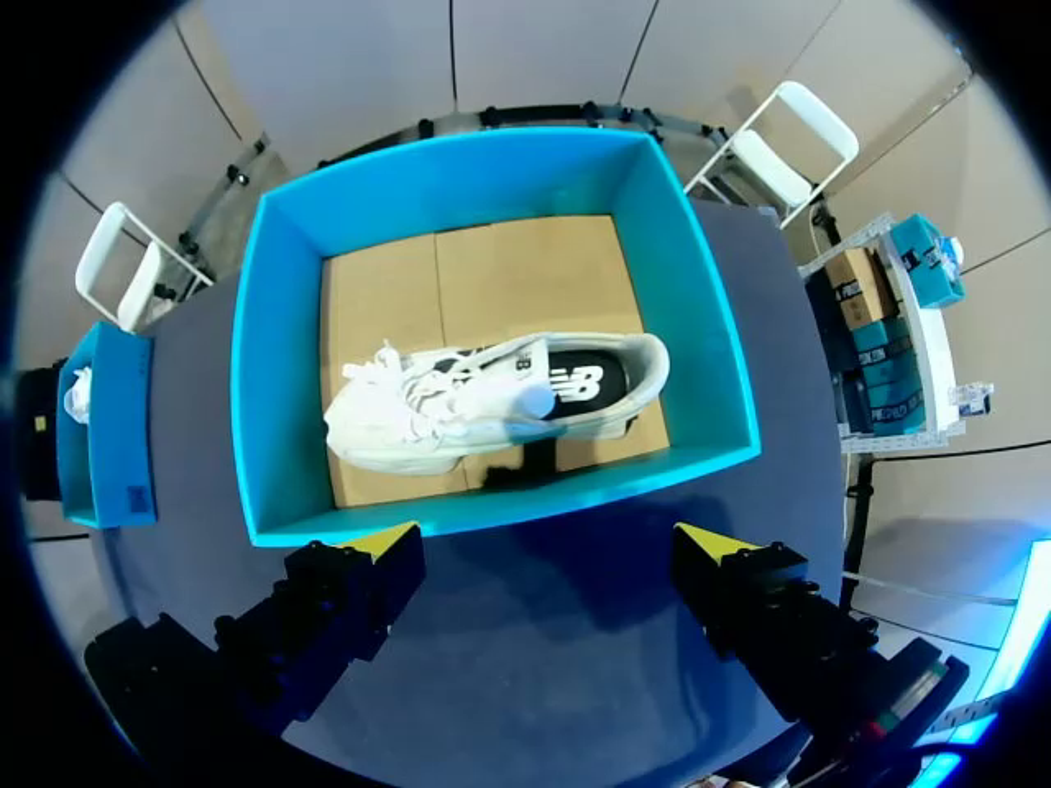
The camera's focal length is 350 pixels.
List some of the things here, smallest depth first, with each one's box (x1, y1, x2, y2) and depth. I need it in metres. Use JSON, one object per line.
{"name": "white sneaker", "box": [325, 333, 668, 474], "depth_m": 0.239}
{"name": "blue box", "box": [232, 128, 760, 547], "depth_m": 0.269}
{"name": "cardboard box", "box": [320, 215, 668, 507], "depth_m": 0.345}
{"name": "white folding chair", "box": [685, 80, 859, 228], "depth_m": 0.939}

